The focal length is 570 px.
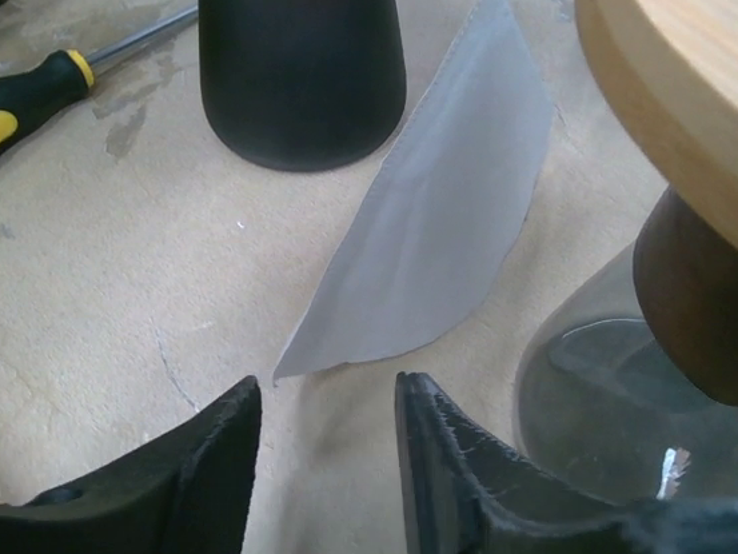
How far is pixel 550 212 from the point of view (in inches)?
9.10

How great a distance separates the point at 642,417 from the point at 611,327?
0.032 m

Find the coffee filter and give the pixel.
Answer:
(439, 218)

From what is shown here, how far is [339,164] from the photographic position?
0.241 meters

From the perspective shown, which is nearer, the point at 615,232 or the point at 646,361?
the point at 646,361

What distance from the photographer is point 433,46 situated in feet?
0.963

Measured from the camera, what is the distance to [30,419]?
178 millimetres

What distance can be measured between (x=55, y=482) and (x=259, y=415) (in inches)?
2.90

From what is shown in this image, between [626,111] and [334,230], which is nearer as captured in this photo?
[626,111]

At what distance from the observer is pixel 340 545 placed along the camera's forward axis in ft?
0.523

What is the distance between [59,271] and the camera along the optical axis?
211mm

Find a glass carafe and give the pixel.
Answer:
(622,393)

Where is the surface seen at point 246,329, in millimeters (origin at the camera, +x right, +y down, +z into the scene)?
(-43, 18, 198)

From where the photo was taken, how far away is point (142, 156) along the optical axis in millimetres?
245

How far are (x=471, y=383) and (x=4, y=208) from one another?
194mm

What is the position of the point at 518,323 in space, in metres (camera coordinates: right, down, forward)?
(0.053, 0.017, 0.202)

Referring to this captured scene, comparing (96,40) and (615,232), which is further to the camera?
(96,40)

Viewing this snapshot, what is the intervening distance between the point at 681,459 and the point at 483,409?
0.201 ft

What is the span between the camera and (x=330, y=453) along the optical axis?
0.174 meters
